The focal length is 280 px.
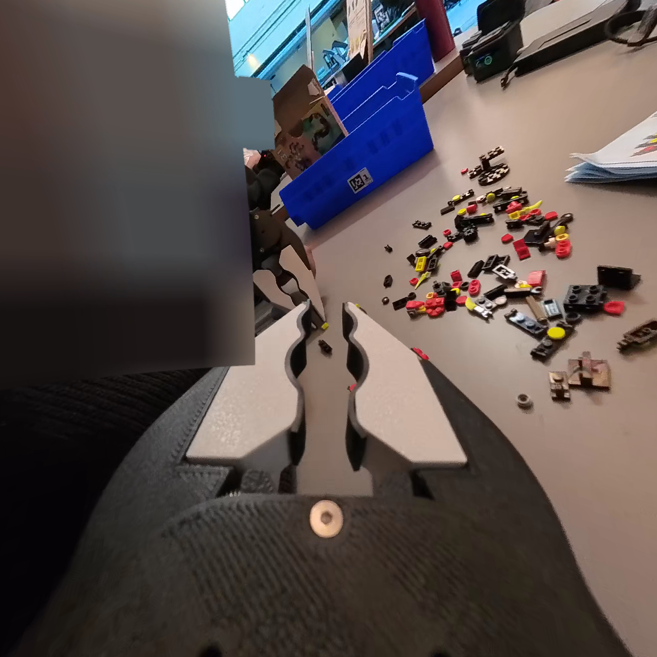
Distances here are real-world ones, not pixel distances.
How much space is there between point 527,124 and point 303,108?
1.310 feet

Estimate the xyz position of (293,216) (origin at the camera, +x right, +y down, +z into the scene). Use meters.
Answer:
(-0.071, -0.227, 0.557)

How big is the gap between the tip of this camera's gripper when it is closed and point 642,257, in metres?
0.198

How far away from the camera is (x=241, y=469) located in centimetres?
6.3

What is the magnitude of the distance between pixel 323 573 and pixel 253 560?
0.011 m

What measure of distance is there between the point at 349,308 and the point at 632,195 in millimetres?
242

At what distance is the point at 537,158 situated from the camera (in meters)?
0.293

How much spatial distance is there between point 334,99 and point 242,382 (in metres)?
0.954

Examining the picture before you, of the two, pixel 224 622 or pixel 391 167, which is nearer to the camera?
pixel 224 622

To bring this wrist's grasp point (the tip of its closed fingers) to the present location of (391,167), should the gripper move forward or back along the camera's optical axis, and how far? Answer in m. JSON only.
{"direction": "forward", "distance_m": 0.343}

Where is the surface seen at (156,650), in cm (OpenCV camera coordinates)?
(-2.3, 4.3, 3.7)

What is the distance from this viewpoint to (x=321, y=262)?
466 millimetres

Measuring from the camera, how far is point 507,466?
6.2 centimetres

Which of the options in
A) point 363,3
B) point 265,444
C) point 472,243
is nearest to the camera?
point 265,444

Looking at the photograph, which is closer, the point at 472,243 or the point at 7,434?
the point at 7,434

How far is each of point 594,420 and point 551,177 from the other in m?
0.240

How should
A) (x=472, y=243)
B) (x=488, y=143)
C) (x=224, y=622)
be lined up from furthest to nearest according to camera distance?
1. (x=488, y=143)
2. (x=472, y=243)
3. (x=224, y=622)

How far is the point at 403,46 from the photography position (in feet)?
2.186

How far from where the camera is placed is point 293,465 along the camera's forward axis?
23.3 centimetres

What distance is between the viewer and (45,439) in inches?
7.44

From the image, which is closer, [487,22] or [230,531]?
[230,531]

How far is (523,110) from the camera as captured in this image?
0.375 metres

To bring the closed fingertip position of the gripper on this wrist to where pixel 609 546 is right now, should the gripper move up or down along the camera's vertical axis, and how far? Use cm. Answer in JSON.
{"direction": "down", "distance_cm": 10.3}

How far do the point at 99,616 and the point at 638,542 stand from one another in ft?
0.573

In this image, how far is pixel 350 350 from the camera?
106 mm

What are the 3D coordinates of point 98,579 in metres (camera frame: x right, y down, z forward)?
(-0.038, 0.042, 0.046)

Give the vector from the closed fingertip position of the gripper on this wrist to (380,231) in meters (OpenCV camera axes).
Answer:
(0.077, -0.127, 0.252)
